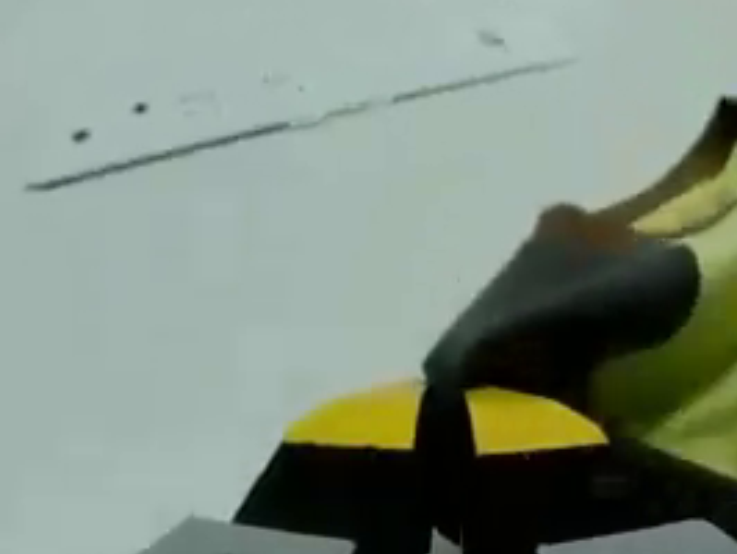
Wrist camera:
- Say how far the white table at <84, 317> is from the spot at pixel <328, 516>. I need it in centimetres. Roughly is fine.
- 15 cm
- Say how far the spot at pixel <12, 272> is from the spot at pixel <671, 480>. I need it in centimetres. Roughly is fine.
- 22 cm
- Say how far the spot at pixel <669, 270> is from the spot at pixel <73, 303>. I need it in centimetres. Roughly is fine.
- 19 cm
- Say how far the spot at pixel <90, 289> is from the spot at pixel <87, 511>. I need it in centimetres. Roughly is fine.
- 8 cm
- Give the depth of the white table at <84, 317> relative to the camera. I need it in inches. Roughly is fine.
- 8 in
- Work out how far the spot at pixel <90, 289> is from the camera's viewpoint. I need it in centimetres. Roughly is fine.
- 20 cm
